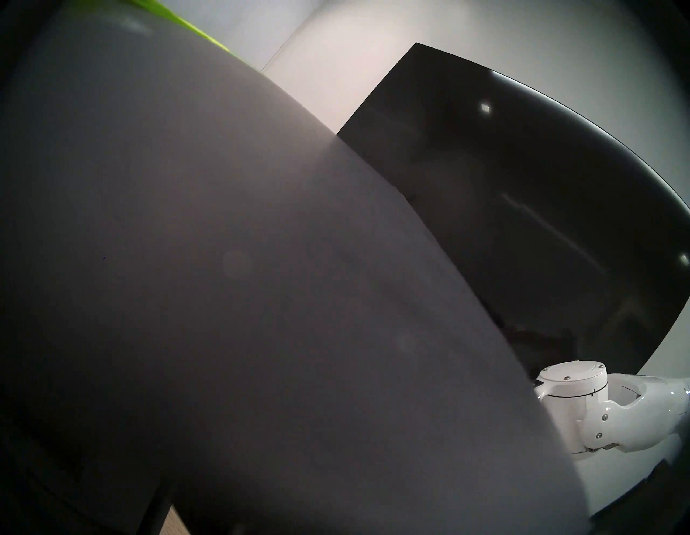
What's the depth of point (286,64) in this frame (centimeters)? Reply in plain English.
From the viewpoint of this photo, point (286,64) is 194.1 centimeters away.
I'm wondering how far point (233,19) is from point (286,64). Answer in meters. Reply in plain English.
The distance separating point (286,64) and point (233,19) is roughly 0.582 meters.
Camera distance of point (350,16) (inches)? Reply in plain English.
The distance from the camera to point (350,16) is 65.9 inches.
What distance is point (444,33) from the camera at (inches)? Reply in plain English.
From the lens, point (444,33) is about 49.4 inches away.
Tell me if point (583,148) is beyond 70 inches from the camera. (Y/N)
N
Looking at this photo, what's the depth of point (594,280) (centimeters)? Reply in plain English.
From the viewpoint of this photo, point (594,280) is 71.2 centimeters away.
